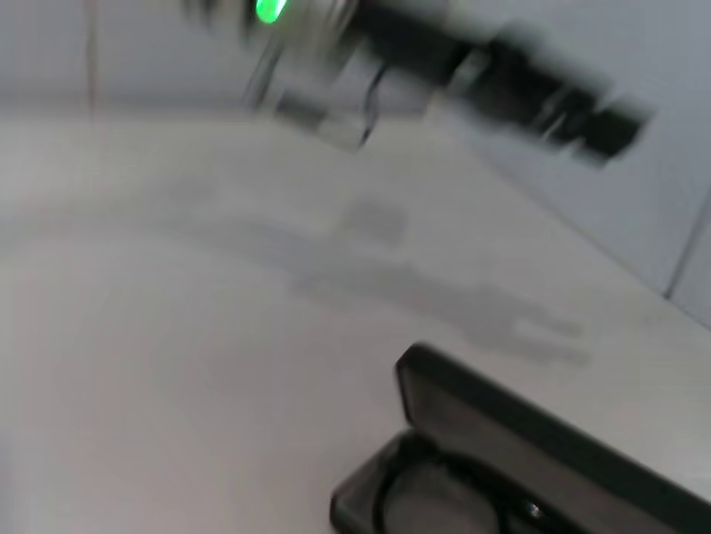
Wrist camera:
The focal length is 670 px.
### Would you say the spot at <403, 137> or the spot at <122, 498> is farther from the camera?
spot at <403, 137>

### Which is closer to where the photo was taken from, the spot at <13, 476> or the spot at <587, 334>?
spot at <13, 476>

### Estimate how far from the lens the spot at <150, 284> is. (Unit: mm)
402

